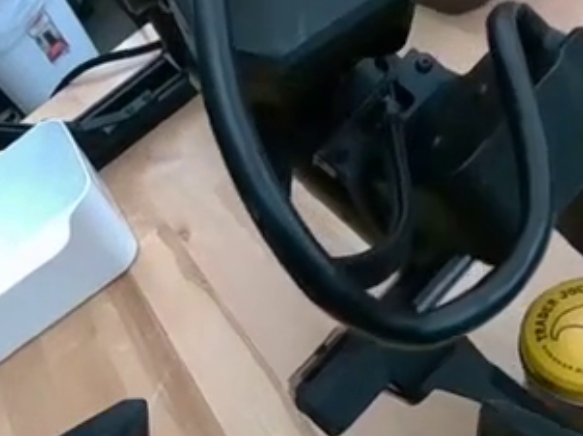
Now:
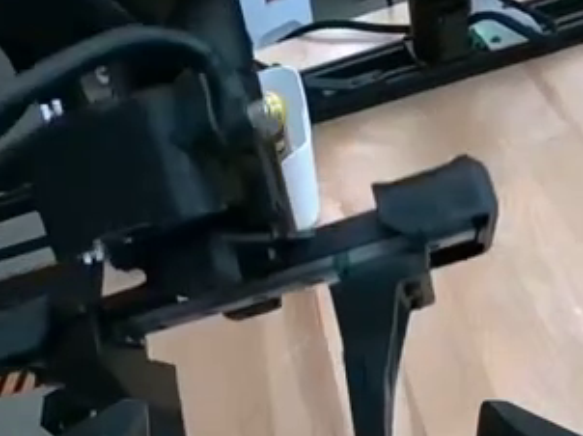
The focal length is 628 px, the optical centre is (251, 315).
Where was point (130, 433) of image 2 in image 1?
on the gripper
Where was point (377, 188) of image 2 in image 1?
moved
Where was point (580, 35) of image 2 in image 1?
out of view
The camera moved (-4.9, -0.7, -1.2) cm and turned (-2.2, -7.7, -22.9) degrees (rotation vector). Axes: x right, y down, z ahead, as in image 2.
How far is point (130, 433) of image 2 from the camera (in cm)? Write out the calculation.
Match in image 1: it moves with the camera, so can't triangulate
Depth by eye ≈ 9.0 cm
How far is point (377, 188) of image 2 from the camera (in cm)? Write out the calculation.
Match in image 1: it moved, so can't triangulate
Depth by eye ≈ 19.0 cm
